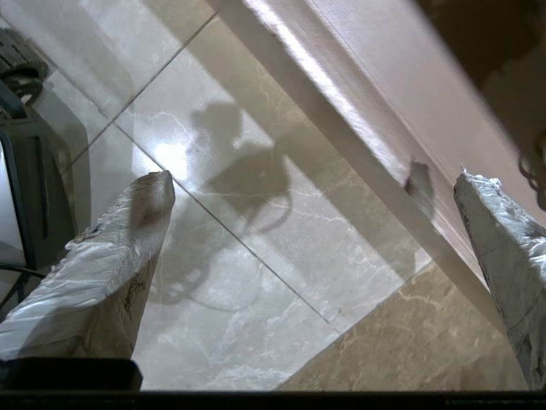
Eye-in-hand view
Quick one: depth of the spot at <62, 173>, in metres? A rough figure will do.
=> around 0.59 m
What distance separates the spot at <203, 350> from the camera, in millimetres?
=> around 711 mm
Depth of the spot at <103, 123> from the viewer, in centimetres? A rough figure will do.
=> around 57 cm
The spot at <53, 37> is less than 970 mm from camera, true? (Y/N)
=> Y
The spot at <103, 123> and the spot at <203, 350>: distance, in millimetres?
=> around 450 mm
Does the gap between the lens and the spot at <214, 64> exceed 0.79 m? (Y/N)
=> N
